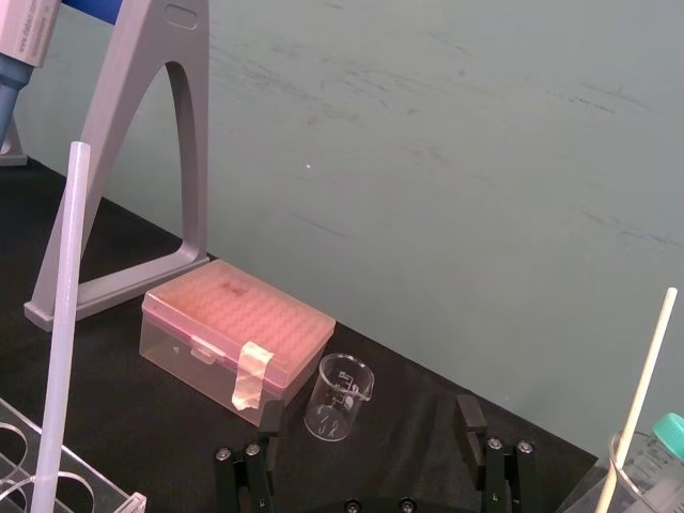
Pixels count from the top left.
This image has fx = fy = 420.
Point 118,119 sits 26.9cm from the camera.
Point 472,300 sits 65.6cm from the camera.
Point 663,292 sits 55.8cm from the camera.
Point 651,269 sits 55.5cm from the camera.
Point 463,43 sits 55.6cm from the camera.
Point 301,40 sits 62.9cm from the camera.
Between point 463,43 and point 568,60, the distance is 13.2cm.
